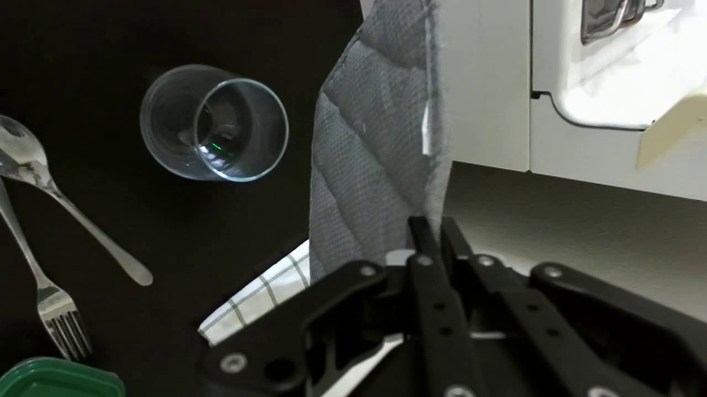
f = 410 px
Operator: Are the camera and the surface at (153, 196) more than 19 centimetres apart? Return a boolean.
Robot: True
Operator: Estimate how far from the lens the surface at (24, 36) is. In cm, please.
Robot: I'd say 27.6 centimetres.
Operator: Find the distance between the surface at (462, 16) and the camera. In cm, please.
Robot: It's about 51.1 centimetres away.
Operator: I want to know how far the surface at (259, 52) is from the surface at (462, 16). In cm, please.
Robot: I get 27.1 centimetres.
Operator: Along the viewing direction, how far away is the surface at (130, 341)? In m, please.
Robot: Depth: 0.362 metres.
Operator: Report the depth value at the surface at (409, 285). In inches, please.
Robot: The surface at (409, 285) sits about 4.4 inches away.
